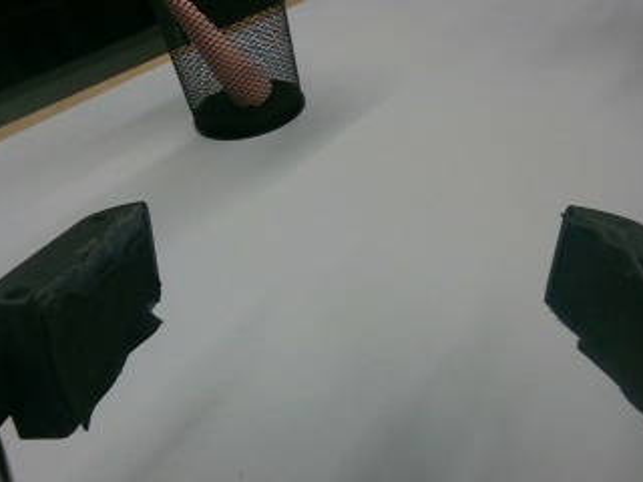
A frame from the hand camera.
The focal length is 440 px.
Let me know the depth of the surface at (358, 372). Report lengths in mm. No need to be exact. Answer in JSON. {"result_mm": 152}
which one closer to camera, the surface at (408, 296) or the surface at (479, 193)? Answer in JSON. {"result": "surface at (408, 296)"}
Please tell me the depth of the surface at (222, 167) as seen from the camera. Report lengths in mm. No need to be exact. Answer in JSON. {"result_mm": 273}
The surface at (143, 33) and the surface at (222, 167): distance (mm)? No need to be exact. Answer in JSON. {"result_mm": 1743}
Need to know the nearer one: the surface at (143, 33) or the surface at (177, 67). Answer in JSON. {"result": "surface at (177, 67)"}
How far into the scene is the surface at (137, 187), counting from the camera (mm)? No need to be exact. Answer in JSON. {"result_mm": 270}
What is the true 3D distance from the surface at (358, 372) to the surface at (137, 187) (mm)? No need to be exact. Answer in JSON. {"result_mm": 191}
